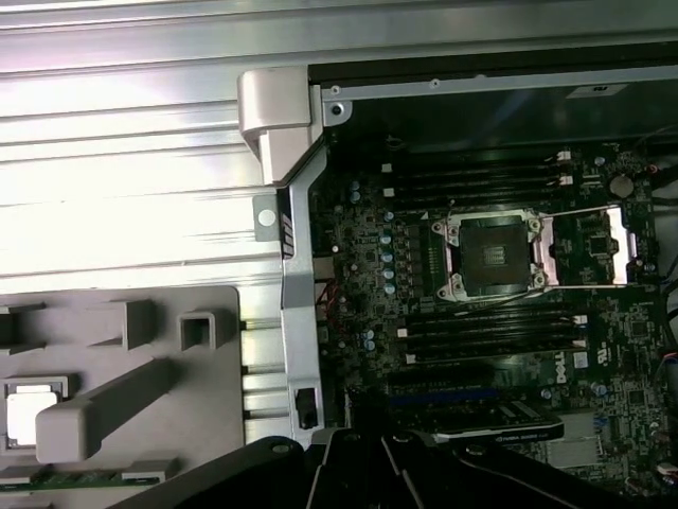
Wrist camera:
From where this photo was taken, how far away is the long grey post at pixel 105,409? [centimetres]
approximately 25.8 cm
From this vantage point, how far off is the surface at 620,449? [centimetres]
approximately 35.5 cm
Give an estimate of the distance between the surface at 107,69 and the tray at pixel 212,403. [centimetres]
approximately 31.4 cm
